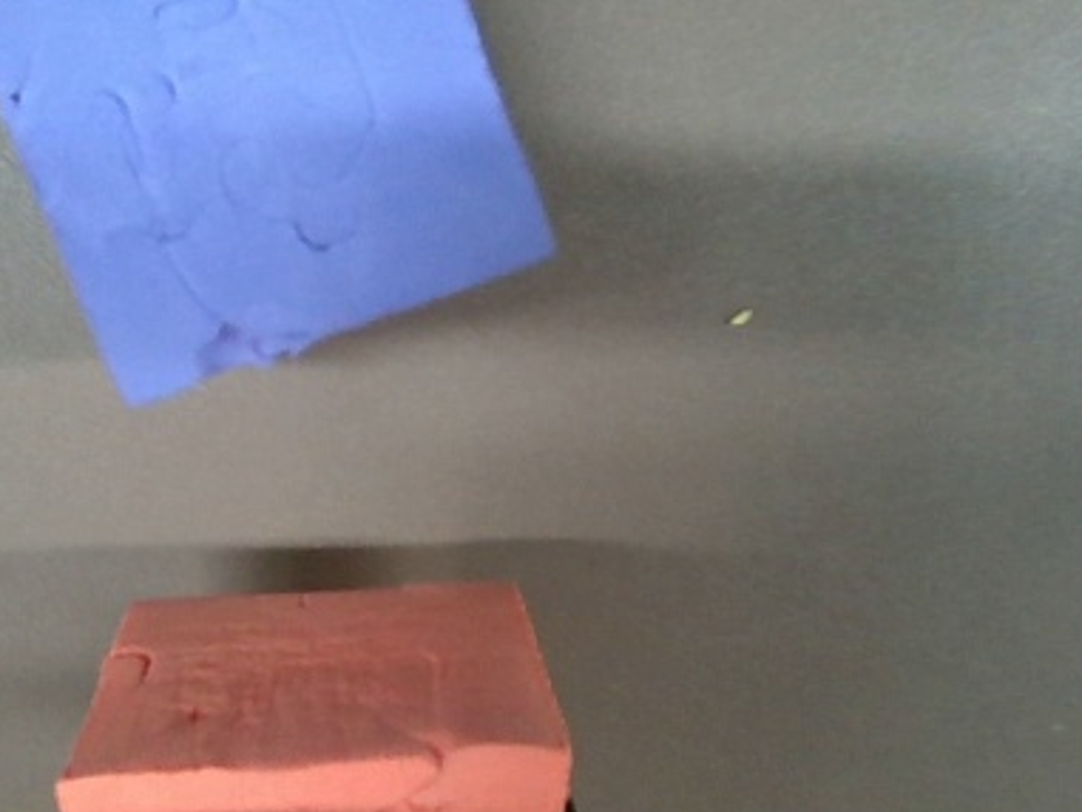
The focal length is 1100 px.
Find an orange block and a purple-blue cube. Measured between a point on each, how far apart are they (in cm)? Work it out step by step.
Orange block: pixel (310, 790), depth ≈ 12.9 cm
Purple-blue cube: pixel (239, 80), depth ≈ 13.8 cm
Gap across the image ≈ 8.7 cm
Depth gap = 13.8 - 12.9 = 0.9 cm
Distance = √(gap across the image² + depth gap²) = √(8.7² + 0.9²) = 8.7 cm
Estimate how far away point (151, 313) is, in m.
0.144
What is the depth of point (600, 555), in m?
0.214
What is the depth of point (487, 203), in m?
0.142
